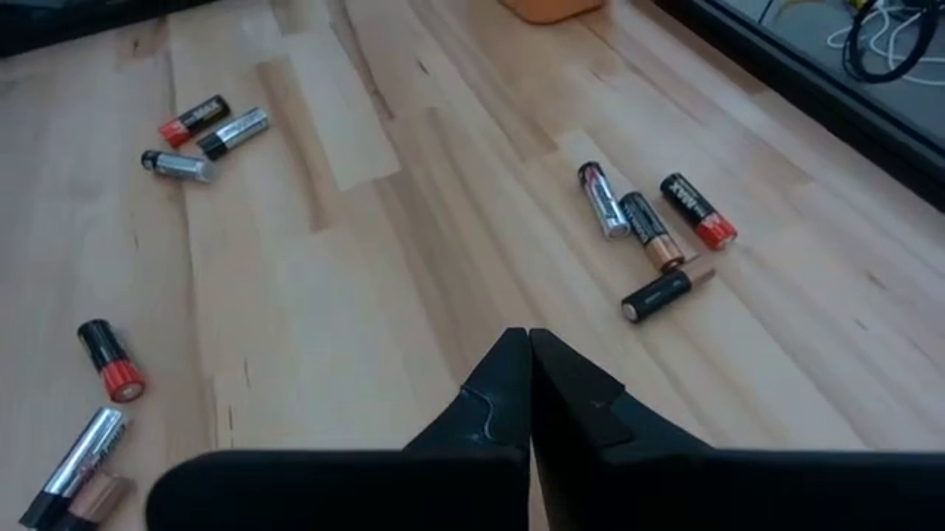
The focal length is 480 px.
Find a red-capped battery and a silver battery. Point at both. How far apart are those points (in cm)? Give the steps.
Red-capped battery: at (115, 369), depth: about 22.5 cm
Silver battery: at (188, 168), depth: about 30.6 cm
Gap in the image plane: about 11.3 cm
Depth gap = 30.6 - 22.5 = 8.1 cm
Straight-line distance = sqrt(gap in the image plane^2 + depth gap^2) = sqrt(11.3^2 + 8.1^2) = 13.9 cm
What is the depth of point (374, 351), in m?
0.234
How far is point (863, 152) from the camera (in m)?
0.284
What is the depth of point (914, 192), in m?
0.265
